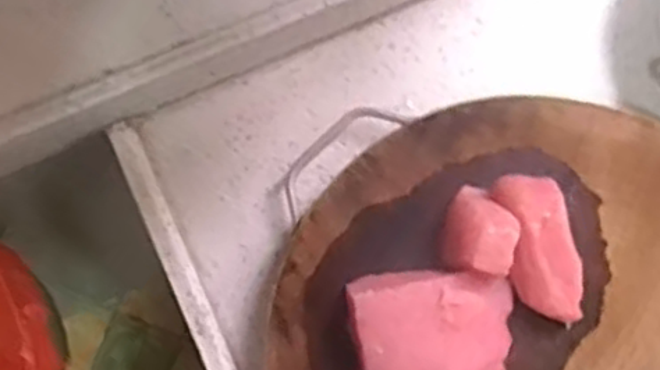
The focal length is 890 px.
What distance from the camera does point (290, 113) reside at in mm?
586

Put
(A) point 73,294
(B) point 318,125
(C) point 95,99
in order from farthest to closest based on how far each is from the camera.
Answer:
1. (A) point 73,294
2. (B) point 318,125
3. (C) point 95,99

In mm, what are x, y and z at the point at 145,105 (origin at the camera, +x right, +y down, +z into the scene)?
(-119, -52, 574)

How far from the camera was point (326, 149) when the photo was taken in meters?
0.587

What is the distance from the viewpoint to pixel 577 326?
1.719 ft

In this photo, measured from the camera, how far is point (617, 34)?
599mm

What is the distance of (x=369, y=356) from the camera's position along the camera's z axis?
0.487m

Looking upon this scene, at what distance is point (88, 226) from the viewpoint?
127.3cm

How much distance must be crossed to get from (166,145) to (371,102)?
0.138 meters

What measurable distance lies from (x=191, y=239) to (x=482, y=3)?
250mm

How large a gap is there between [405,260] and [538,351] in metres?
0.092

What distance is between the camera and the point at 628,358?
521 mm

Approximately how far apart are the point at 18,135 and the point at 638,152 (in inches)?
14.52

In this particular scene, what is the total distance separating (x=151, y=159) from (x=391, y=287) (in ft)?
0.615

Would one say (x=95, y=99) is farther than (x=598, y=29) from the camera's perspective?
No

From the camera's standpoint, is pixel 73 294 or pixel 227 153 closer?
pixel 227 153

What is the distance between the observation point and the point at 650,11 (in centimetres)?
60.1

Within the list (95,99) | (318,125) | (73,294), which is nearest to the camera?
(95,99)

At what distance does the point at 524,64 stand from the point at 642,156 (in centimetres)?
10.4

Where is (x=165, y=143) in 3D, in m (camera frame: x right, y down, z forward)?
(-0.108, -0.027, 0.583)

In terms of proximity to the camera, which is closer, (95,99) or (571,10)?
(95,99)

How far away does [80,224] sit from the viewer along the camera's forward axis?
4.174 feet

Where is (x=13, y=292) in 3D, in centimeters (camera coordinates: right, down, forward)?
(-22.6, 7.7, 63.0)
